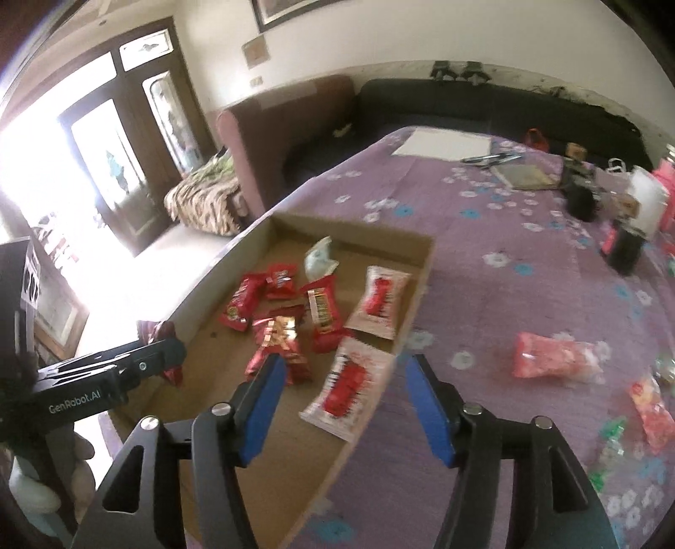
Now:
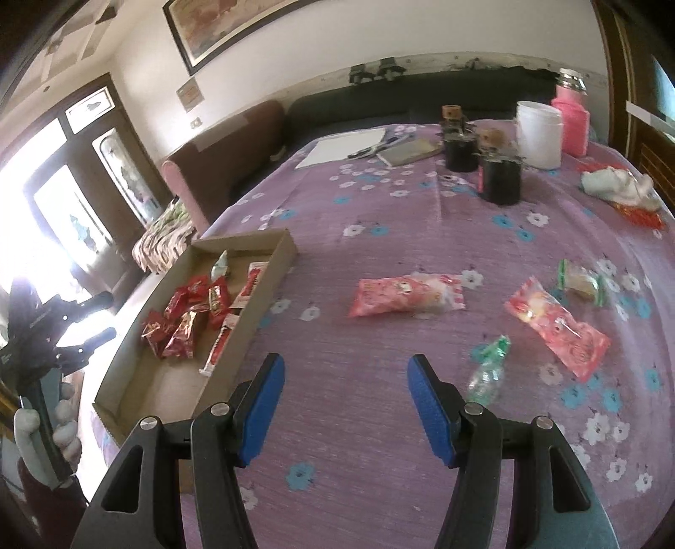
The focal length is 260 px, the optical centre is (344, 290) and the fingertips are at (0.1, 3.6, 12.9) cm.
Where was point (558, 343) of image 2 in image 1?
[651, 427]
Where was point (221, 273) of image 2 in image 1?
[325, 270]
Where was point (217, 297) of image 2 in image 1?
[326, 307]
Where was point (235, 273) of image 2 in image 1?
[340, 273]
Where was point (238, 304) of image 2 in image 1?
[362, 325]
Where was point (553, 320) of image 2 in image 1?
[654, 407]
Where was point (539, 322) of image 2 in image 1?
[645, 406]
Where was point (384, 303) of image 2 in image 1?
[551, 369]
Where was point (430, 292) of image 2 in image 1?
[585, 363]
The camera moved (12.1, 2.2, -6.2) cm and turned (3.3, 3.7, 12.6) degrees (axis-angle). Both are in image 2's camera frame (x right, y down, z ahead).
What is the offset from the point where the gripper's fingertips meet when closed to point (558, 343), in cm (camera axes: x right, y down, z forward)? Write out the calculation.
Same point in image 1: (651, 427)
Lens distortion: too large to triangulate
Depth ≈ 13.6 cm
Right of the camera ≈ 15.3 cm
Down from the camera ≈ 3.8 cm
From the fingertips = (right, down, depth) - fingertips = (15.3, 3.8, 13.6) - (0.1, 3.6, 12.9) = (15.2, 0.2, 0.7) cm
Between the fingers? no
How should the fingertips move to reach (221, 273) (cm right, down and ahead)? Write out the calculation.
Same point in image 1: (325, 270)
Lens distortion: too large to triangulate
Depth ≈ 30.7 cm
Right of the camera ≈ -15.7 cm
Down from the camera ≈ -2.2 cm
From the fingertips = (right, down, depth) - fingertips = (-15.7, -2.2, 30.7) - (0.1, 3.6, 12.9) = (-15.8, -5.8, 17.8) cm
Between the fingers? no
